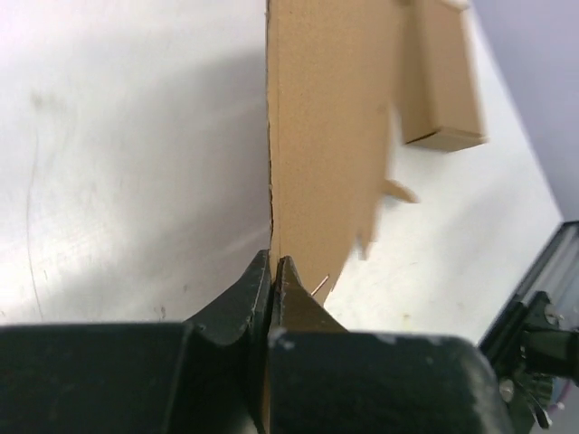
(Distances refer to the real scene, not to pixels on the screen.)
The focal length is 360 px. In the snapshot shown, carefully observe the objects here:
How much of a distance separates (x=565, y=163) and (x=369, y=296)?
505mm

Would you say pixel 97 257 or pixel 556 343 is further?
pixel 556 343

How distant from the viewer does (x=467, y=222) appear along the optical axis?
0.48 m

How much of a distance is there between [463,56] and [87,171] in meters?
0.44

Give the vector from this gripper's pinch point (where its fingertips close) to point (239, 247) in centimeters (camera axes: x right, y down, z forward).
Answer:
(-3.7, 0.6, 16.0)

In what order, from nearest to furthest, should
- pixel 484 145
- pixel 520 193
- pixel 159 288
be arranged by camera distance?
pixel 159 288 < pixel 484 145 < pixel 520 193

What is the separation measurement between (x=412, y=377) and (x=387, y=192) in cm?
39.4

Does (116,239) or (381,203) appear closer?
(116,239)

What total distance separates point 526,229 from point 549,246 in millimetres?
76

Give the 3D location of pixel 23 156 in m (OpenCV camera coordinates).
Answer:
(-0.179, -0.044, 0.239)

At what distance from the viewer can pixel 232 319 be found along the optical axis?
0.08 meters

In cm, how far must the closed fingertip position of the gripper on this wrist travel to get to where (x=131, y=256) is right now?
16.0

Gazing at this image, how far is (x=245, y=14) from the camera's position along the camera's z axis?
0.34 m

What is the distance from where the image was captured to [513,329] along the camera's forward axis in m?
0.49

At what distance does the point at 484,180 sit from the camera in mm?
516

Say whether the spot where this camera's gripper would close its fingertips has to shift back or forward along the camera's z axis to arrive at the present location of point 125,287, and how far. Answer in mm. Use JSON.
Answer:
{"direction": "forward", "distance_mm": 110}

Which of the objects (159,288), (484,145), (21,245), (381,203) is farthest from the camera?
(484,145)

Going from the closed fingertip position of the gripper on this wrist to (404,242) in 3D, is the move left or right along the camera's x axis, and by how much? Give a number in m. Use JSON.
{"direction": "right", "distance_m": 0.141}

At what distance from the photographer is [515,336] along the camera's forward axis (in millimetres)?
488

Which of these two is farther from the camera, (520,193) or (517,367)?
(520,193)

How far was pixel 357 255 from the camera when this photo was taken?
1.228 ft

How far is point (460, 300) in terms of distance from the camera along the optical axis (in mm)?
450

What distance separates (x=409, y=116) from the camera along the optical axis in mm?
422

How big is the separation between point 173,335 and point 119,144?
0.27m

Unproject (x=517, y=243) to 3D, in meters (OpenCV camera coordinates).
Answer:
(0.353, 0.035, 0.539)

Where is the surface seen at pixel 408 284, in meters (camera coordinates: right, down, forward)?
(0.139, 0.073, 0.407)

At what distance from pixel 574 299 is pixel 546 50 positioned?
419mm
